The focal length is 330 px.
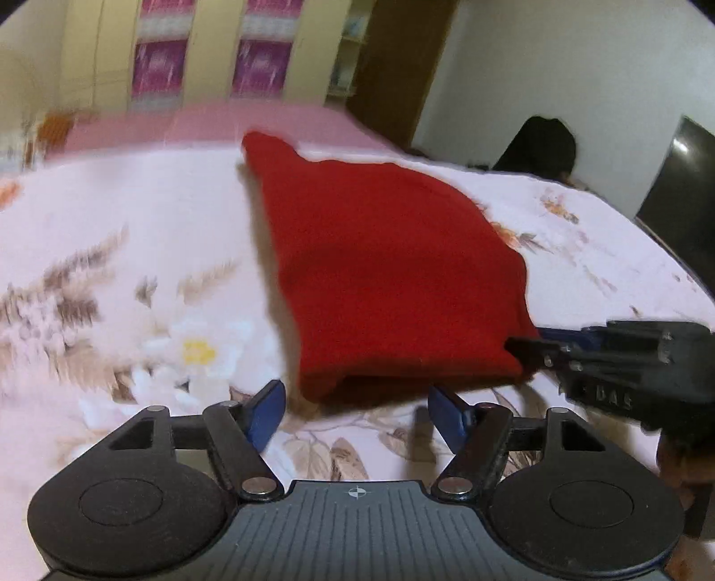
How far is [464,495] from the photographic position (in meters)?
0.058

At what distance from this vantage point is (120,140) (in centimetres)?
107.6

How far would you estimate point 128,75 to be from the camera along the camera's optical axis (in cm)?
145.7

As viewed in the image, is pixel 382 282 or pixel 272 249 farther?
pixel 272 249

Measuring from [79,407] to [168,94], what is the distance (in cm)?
256.1

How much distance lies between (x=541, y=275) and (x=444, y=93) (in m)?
3.440

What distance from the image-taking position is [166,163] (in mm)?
307

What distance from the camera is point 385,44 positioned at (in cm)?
239.9

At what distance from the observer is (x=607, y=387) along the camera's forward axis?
0.441 ft

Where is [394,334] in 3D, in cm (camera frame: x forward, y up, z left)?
(15.8, -0.9, -1.8)

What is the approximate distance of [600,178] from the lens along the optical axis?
1.667m

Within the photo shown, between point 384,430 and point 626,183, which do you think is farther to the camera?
point 626,183

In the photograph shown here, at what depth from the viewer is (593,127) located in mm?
1595

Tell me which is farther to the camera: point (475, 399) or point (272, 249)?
point (272, 249)

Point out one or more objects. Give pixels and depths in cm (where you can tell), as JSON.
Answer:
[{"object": "blurred cushion", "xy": [52, 128]}, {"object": "red knitted garment", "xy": [389, 268], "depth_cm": 18.8}, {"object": "bed", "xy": [134, 233], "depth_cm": 21.5}, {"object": "black screen", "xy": [675, 197]}]

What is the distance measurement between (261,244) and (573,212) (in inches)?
23.75

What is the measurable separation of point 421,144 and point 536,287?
3.649 meters

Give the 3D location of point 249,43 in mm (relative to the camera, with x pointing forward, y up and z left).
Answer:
(1702, 1904, 744)
